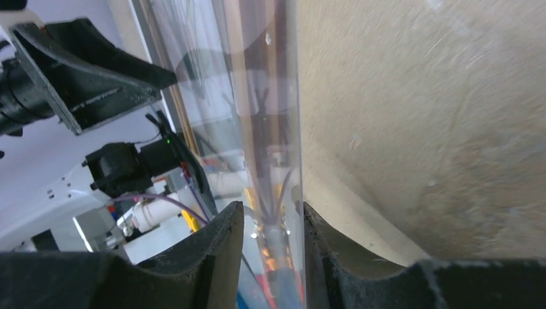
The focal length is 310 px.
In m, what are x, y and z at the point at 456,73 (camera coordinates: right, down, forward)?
(0.049, -0.022, 0.083)

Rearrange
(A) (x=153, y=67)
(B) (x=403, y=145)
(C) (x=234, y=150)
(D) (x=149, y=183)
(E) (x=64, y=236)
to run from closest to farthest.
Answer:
(B) (x=403, y=145) < (C) (x=234, y=150) < (A) (x=153, y=67) < (D) (x=149, y=183) < (E) (x=64, y=236)

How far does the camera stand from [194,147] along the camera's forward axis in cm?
45.3

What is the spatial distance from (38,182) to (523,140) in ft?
3.111

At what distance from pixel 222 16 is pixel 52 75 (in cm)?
18.8

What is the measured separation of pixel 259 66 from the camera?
0.572ft

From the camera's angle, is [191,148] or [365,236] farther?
[191,148]

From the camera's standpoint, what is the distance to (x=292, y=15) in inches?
5.22

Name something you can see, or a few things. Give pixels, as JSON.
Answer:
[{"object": "clear pane", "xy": [271, 120]}]

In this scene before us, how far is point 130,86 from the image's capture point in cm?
29.2

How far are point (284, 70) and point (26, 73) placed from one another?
0.906 feet

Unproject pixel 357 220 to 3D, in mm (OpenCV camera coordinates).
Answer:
(42, 33, 157)

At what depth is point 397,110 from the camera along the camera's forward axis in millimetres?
105

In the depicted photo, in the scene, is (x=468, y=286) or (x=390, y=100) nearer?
(x=468, y=286)

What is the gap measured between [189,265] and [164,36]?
1.092 feet

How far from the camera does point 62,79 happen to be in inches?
11.06

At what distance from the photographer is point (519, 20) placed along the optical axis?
2.61 inches

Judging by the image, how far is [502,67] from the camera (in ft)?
0.239
